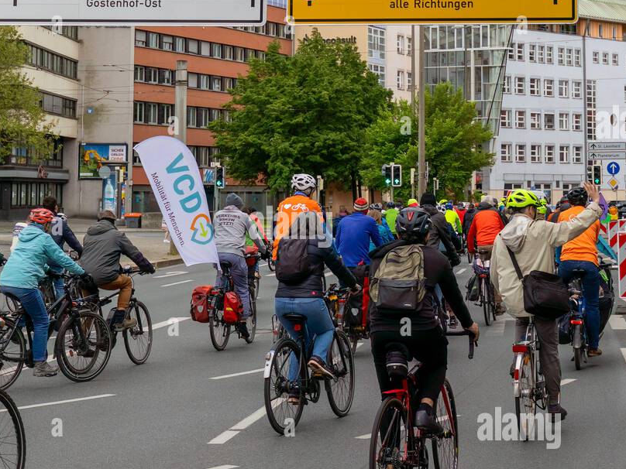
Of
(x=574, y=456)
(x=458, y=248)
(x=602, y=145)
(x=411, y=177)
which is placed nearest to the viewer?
(x=574, y=456)

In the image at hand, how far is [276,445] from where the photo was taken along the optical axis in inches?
352

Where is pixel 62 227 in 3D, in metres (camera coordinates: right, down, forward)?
(-3.18, -0.08, 15.25)

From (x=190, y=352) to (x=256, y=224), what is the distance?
6.70 ft

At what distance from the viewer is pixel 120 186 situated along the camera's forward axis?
244ft

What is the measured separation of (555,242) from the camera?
9.59m

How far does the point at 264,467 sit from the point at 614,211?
22452 millimetres

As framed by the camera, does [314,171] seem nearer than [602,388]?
No

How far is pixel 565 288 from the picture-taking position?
31.2 ft

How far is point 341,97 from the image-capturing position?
74705 mm

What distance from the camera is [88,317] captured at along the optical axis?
12.7 meters

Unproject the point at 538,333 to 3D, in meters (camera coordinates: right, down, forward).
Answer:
(1.77, 0.78, 9.52)

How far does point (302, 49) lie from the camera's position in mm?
77492

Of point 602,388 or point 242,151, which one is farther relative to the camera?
point 242,151

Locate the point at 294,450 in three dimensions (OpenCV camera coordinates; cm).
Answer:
(-13, 157, 872)

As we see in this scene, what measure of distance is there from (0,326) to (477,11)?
10.8m

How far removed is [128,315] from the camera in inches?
538

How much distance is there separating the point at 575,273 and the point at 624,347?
2.38 meters

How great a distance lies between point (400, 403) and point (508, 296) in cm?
324

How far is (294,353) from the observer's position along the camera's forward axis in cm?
967

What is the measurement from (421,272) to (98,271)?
7.10m

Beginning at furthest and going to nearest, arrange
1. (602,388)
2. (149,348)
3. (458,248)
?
(458,248) > (149,348) > (602,388)

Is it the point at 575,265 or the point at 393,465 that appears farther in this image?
the point at 575,265
